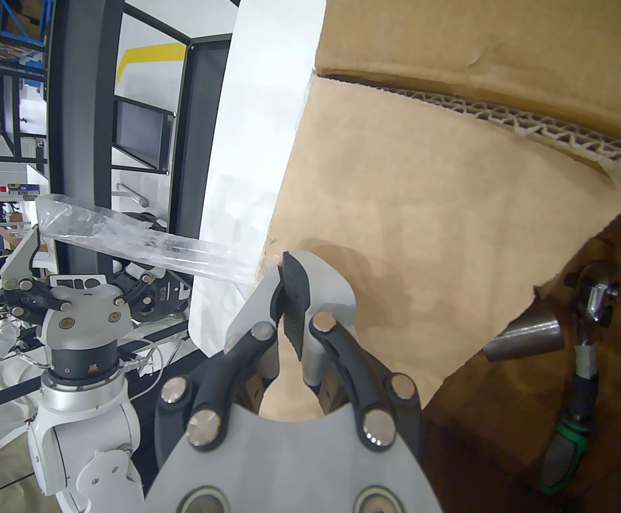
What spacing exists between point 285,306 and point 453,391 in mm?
217

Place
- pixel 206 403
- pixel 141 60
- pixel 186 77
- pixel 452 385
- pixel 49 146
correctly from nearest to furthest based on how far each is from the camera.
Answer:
pixel 206 403 < pixel 452 385 < pixel 49 146 < pixel 186 77 < pixel 141 60

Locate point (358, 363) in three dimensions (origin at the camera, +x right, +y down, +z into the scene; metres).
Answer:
(0.017, 0.031, 0.070)

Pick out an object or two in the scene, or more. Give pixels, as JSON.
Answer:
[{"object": "tape strip", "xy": [137, 239]}, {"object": "box", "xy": [411, 219]}]

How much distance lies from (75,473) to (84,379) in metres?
0.101

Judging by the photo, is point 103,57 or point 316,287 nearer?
point 316,287

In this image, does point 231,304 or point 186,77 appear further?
point 186,77

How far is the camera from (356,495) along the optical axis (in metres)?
0.047

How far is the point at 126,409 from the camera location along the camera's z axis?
262 mm

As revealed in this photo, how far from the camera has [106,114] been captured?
1.119 ft

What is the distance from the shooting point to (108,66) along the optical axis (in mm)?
317

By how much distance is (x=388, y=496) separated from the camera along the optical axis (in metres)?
0.046

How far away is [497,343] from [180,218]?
2.861ft

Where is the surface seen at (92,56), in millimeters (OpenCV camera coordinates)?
(-302, -298, 304)

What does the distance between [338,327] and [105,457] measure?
325 millimetres

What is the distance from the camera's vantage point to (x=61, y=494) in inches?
7.92

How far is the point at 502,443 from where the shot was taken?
0.197 meters

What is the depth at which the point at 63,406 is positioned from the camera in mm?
204
